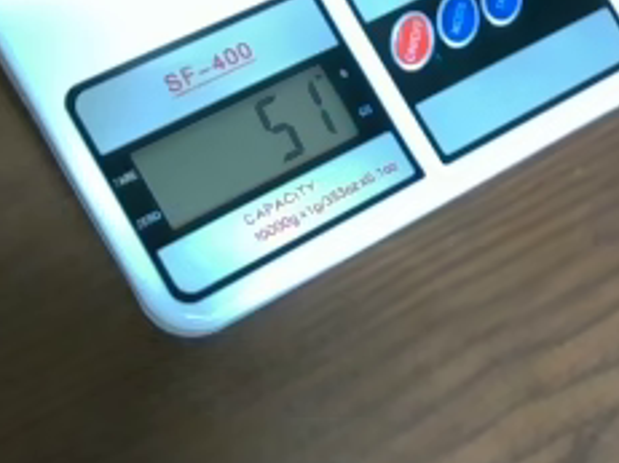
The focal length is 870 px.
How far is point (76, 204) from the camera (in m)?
0.208
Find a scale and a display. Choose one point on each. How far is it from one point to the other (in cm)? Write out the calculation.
Scale: pixel (306, 20), depth ≈ 21.0 cm
Display: pixel (258, 137), depth ≈ 20.2 cm
Offset across the image ≈ 3.2 cm
Depth offset = 21.0 - 20.2 = 0.8 cm
Distance = √(offset across the image² + depth offset²) = √(3.2² + 0.8²) = 3.3 cm
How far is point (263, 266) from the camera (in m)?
0.198
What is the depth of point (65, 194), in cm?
20.8
